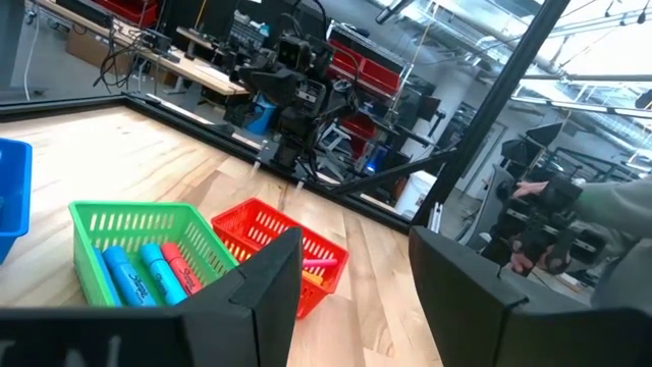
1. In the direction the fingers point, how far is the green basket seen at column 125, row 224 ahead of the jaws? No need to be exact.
7 inches more.
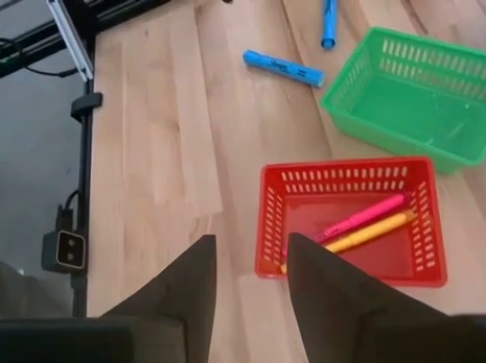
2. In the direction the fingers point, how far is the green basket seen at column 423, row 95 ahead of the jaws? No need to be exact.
11 inches more.
